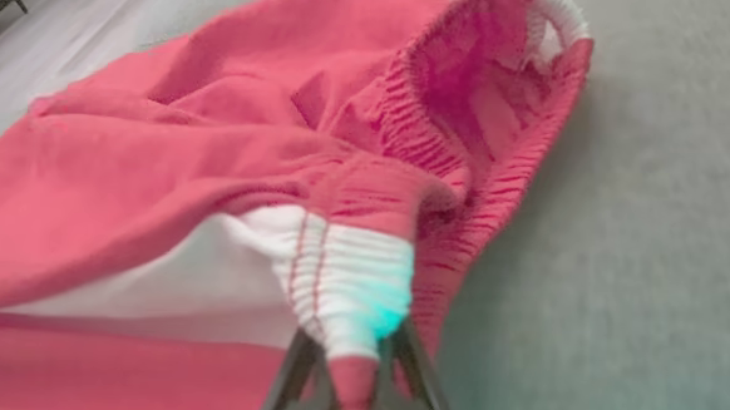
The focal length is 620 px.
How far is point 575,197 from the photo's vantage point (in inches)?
7.06

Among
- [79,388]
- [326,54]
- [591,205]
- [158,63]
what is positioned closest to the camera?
[79,388]

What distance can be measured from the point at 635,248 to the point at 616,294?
15 mm

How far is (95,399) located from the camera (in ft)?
0.449

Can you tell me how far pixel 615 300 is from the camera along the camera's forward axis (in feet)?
0.492

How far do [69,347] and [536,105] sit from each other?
145mm

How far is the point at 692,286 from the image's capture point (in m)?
0.146

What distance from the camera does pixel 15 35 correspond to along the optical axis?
8.179 feet

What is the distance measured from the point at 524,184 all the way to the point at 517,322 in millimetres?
38

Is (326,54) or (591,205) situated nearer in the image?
(591,205)

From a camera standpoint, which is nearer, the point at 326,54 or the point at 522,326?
the point at 522,326

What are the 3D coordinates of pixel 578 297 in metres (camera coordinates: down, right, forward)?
(0.023, 0.053, 0.154)

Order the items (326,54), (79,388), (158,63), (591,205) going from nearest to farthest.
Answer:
(79,388), (591,205), (326,54), (158,63)

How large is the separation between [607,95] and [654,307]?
8.9 cm

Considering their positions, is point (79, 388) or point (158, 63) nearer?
point (79, 388)

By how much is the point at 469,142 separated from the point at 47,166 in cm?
14.0

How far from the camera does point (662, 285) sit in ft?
0.487

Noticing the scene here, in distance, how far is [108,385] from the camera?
0.449 ft

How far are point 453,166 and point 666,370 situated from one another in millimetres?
75

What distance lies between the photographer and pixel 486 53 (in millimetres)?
197

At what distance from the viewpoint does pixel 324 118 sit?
0.214 metres

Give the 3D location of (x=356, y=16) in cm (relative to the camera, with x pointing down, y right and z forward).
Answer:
(-8.2, -0.4, 28.1)

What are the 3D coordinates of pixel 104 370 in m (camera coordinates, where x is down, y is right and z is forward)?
(0.038, -0.060, 0.137)
